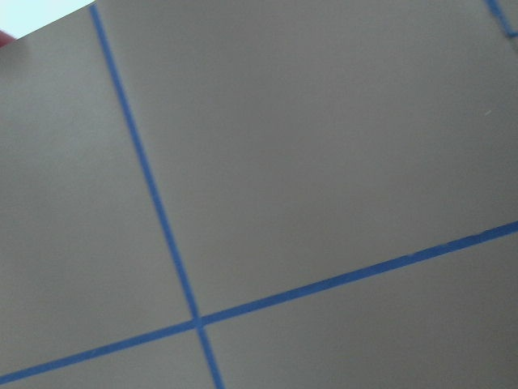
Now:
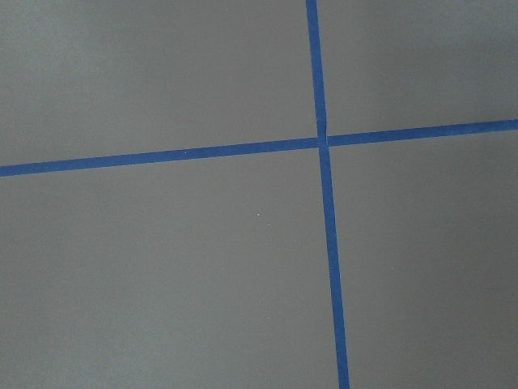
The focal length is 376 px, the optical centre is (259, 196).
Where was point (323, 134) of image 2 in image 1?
[196, 315]
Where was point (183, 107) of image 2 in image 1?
[86, 313]
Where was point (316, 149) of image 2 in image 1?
[194, 330]
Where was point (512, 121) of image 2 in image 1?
[357, 270]
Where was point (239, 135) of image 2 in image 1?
[133, 329]
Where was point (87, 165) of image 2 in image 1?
[27, 374]
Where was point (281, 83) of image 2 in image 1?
[155, 278]
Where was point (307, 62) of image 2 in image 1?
[171, 256]
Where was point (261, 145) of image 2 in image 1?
[151, 334]
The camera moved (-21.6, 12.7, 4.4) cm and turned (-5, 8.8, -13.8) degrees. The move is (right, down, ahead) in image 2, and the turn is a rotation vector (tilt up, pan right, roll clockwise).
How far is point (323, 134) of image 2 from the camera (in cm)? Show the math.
In image 1: (196, 315)
Lens distortion: small
With the camera's turn undone = (196, 315) rotated by (5, -8.8, 13.8) degrees = (113, 259)
Disparity in x = 113 - 323 = -210 px
Pixels from centre = 113 - 259 = -146 px
Depth = (focal length · move right - pixels from centre · move ahead) / disparity = (376 · (-21.6) - (-146) · 4.4) / (-210) = (-8121.6 - (-642.4)) / (-210) = -7479.2 / (-210) = 35.6 cm
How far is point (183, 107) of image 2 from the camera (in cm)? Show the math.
In image 1: (86, 313)
Lens distortion: small
With the camera's turn undone = (86, 313) rotated by (5, -8.8, 13.8) degrees = (-7, 233)
Disparity in x = -7 - 183 = -190 px
Pixels from centre = -7 - 259 = -266 px
Depth = (focal length · move right - pixels from centre · move ahead) / disparity = (376 · (-21.6) - (-266) · 4.4) / (-190) = (-8121.6 - (-1170.4)) / (-190) = -6951.2 / (-190) = 36.6 cm
